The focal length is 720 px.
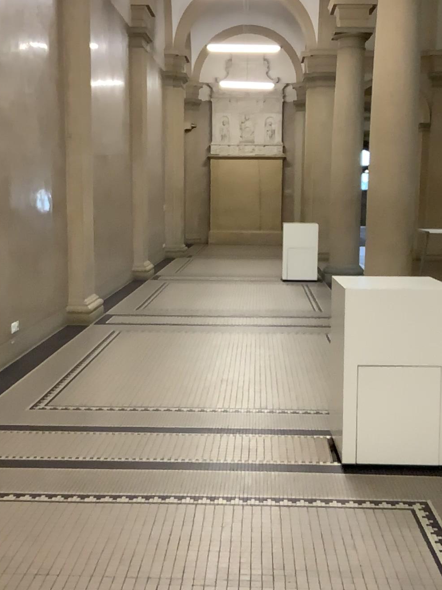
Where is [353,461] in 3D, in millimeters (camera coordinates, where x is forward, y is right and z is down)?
(3939, 730, 912)

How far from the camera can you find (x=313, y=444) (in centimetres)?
428

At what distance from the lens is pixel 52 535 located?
3158mm

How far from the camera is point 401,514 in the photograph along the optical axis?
131 inches

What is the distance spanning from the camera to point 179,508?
341 centimetres

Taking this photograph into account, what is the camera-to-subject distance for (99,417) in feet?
15.6

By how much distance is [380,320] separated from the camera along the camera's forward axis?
3824 mm

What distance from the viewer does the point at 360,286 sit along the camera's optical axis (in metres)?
3.84

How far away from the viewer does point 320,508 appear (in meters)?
3.41

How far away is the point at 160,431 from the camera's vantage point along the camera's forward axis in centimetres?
450
